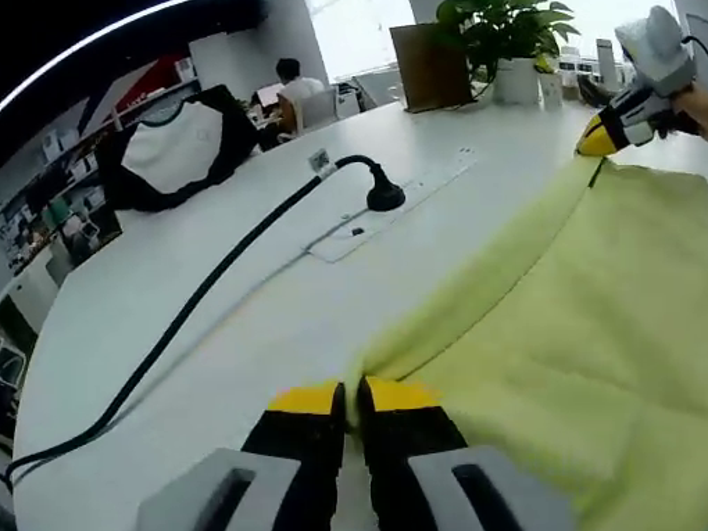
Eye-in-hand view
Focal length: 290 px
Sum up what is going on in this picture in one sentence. Two grippers with yellow tips are handling a yellow-green cloth on a white table in an office-like room, with a black cable plugged in nearby.
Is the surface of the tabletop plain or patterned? Plain, with no pattern
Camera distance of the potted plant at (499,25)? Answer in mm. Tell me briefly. About 468 millimetres from the camera.
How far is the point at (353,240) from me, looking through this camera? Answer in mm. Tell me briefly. Somewhere near 239 millimetres.
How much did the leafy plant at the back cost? I can't tell the plant's price from a photo.
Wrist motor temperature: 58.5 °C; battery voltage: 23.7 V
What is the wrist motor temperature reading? 58.5 °C
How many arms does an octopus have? An octopus has eight arms.
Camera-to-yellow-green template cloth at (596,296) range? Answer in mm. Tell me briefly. The depth is 113 millimetres.
